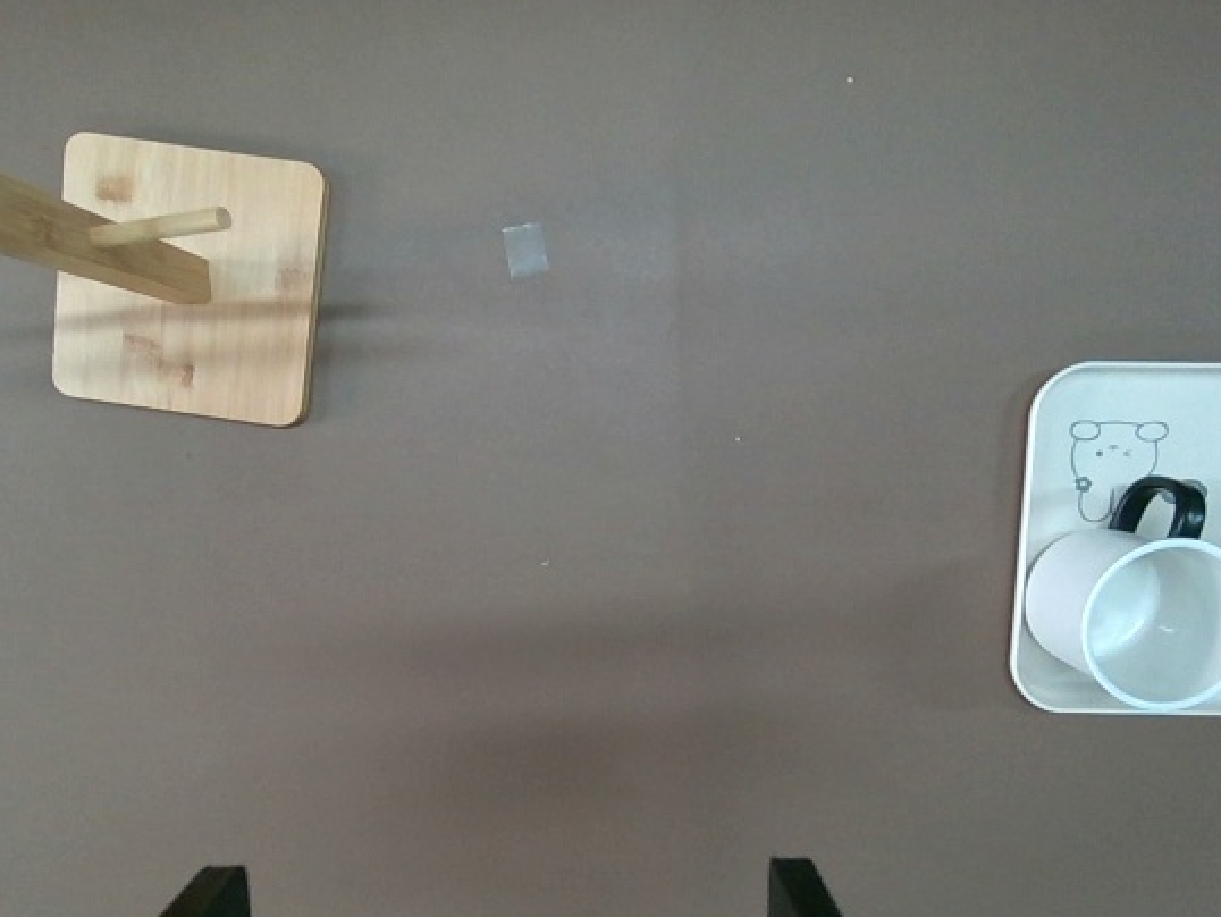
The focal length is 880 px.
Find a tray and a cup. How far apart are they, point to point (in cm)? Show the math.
Tray: pixel (1110, 425), depth: about 54.0 cm
Cup: pixel (1156, 618), depth: about 55.4 cm
Offset in the image plane: about 12.6 cm
Depth offset = 55.4 - 54.0 = 1.4 cm
Total distance = sqrt(offset in the image plane^2 + depth offset^2) = sqrt(12.6^2 + 1.4^2) = 12.7 cm
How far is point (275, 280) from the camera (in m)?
0.542
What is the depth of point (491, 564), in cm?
56.7
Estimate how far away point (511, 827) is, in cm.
59.1
